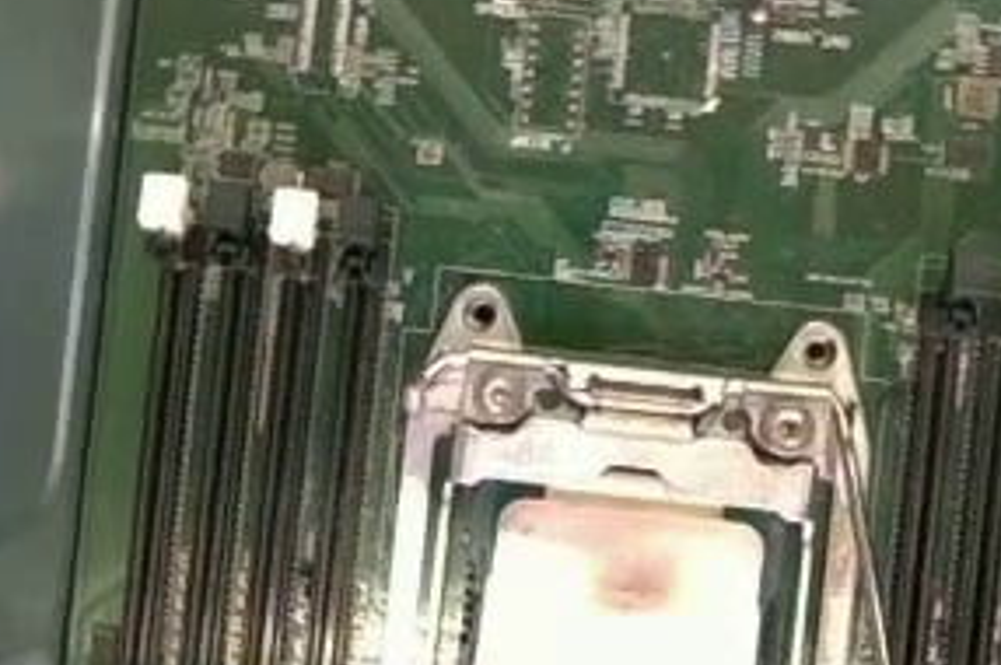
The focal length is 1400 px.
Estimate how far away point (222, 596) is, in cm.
22.7
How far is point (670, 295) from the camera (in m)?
0.23
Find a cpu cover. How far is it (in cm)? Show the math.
Position in the image: (631, 407)
Edges: (388, 594), (869, 554)
Apparent size = √((869 - 388)² + (594 - 554)²) = 483 px
True size ≈ 7.9 cm
Depth = focal length × true size / apparent size = 1400 × 7.9 / 483 = 22.9 cm
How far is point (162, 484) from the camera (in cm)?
22.7
